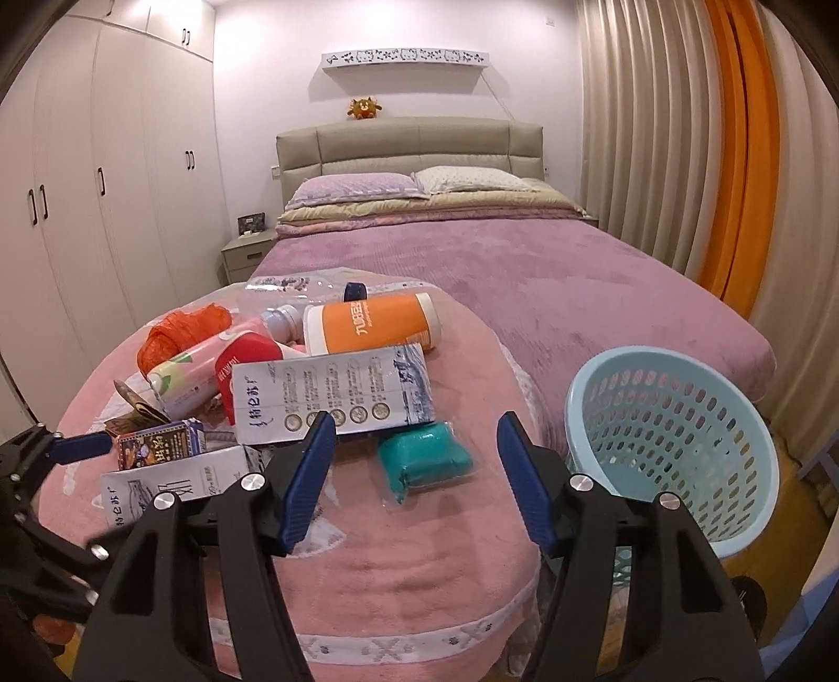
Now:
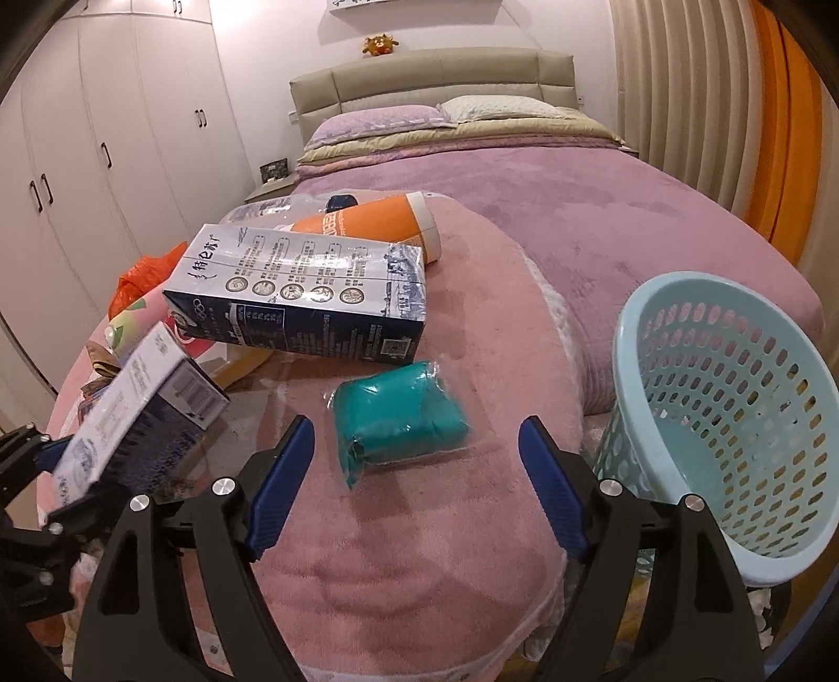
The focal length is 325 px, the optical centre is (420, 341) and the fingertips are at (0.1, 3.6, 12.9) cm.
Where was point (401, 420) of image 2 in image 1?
[432, 457]
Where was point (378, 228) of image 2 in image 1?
[396, 324]
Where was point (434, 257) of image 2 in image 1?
[434, 345]
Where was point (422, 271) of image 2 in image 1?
[425, 370]
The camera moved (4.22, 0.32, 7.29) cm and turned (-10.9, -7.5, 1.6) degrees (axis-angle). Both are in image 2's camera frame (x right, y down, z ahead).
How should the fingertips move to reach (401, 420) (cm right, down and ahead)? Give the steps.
Match in image 1: (432, 457)
Lens distortion: small
Without the rotation = (432, 457) rotated by (10.9, 7.5, -1.6) degrees = (476, 391)
Parallax in x = 476 − 401 = 75 px
Pixels from centre = 476 − 420 = 56 px
Depth = (focal length × move right − pixels from centre × move ahead) / parallax = (325 × 4.22 − 56 × 7.29) / 75 = (1371.5 − 408.24) / 75 = 963.26 / 75 = 12.8 cm
Right of the camera = (x − centre x) × depth / focal length = (401 − 420) × 12.8 / 325 = -0.7 cm
Down from the camera = (y − centre y) × depth / focal length = (420 − 341) × 12.8 / 325 = 3.1 cm
From the fingertips = (right, down, depth) − fingertips = (-0.7, 3.1, 12.8) − (0.1, 3.6, 12.9) = (-0.8, -0.5, -0.1) cm
Would the fingertips close on that exact spot? yes
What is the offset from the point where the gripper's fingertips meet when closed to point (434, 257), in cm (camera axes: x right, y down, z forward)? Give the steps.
Match in image 1: (434, 345)
Lens distortion: small
Without the rotation = (434, 345) rotated by (10.9, 7.5, -1.6) degrees = (477, 281)
Parallax in x = 477 − 434 = 43 px
Pixels from centre = 477 − 420 = 57 px
Depth = (focal length × move right − pixels from centre × move ahead) / parallax = (325 × 4.22 − 57 × 7.29) / 43 = (1371.5 − 415.53) / 43 = 955.97 / 43 = 22.2 cm
Right of the camera ≈ 1.0 cm
Down from the camera ≈ -5.9 cm
From the fingertips = (right, down, depth) − fingertips = (1.0, -5.9, 22.2) − (0.1, 3.6, 12.9) = (0.9, -9.5, 9.3) cm
Would the fingertips close on that exact spot? no
